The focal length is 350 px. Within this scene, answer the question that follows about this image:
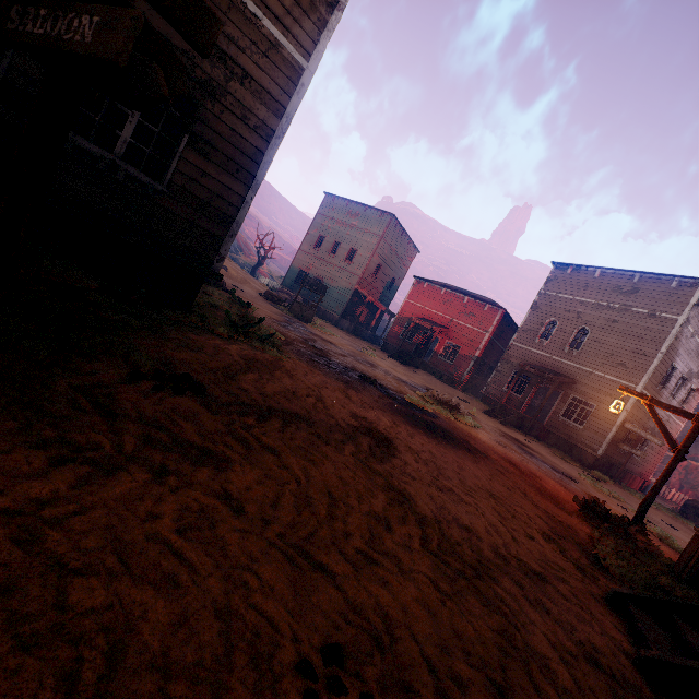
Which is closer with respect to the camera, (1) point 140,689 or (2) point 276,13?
(1) point 140,689

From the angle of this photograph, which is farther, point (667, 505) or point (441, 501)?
point (667, 505)

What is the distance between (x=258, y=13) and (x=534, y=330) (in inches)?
910

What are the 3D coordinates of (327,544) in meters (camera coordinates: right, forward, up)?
(-0.16, 2.43, -1.36)

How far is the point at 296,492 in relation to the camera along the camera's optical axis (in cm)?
289

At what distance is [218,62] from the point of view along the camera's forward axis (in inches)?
216

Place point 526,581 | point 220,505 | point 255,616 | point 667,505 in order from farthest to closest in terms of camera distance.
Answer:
point 667,505
point 526,581
point 220,505
point 255,616

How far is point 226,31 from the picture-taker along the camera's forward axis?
17.7 ft

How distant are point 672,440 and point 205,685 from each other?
10.1 metres

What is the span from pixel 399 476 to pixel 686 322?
2146 centimetres

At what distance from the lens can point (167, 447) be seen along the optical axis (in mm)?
2588

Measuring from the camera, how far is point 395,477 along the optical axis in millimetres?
4297

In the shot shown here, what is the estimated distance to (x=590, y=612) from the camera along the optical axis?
344 centimetres

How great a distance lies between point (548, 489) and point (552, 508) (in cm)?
183

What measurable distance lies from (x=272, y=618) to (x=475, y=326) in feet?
88.5

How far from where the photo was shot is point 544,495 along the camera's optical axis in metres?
7.59

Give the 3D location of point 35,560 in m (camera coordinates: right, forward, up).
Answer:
(-1.30, 1.44, -0.87)

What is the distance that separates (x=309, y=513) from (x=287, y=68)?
23.1ft

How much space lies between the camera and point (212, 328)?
22.4 feet

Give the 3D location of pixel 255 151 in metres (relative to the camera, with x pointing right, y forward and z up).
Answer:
(-1.69, 6.25, 3.54)

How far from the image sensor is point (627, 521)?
693 cm

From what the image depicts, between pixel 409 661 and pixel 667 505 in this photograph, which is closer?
pixel 409 661

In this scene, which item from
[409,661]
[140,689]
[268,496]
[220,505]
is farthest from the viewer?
[268,496]
